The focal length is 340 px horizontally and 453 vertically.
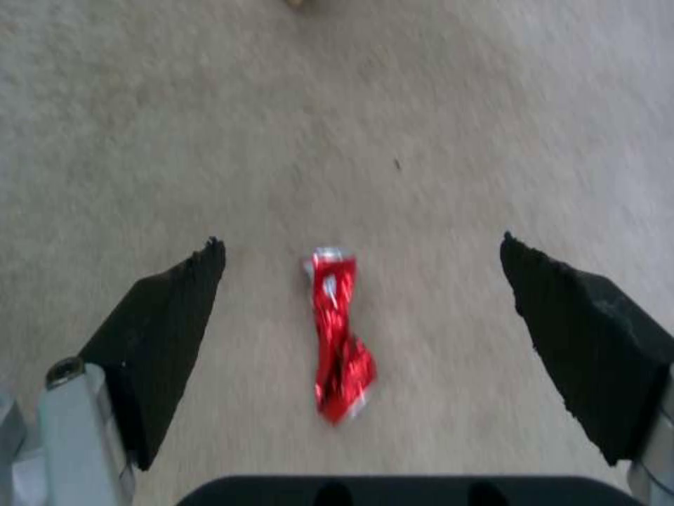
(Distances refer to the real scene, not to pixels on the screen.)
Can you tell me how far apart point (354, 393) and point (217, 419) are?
0.359ft

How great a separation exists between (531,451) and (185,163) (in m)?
0.392

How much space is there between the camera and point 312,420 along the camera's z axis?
11.24 inches

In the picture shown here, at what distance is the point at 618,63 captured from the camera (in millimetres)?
554

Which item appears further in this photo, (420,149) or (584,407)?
(420,149)

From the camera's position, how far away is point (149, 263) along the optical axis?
0.905ft

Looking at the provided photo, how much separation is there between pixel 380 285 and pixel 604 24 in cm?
55.7

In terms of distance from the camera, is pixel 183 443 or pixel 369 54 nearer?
pixel 183 443

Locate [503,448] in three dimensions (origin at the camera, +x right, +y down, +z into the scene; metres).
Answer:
(0.162, 0.146, 0.333)

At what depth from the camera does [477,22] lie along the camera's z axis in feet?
1.541

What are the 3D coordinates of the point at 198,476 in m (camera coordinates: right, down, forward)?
(-0.103, 0.126, 0.253)

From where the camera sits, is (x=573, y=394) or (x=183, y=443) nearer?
(x=573, y=394)

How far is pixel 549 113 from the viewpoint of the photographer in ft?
1.548

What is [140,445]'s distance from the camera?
73 mm

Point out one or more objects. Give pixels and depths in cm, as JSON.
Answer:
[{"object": "wrapper", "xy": [338, 334], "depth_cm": 29.9}]

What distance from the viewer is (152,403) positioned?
0.075 meters

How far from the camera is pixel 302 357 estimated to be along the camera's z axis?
29.6 centimetres

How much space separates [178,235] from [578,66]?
1.919 ft
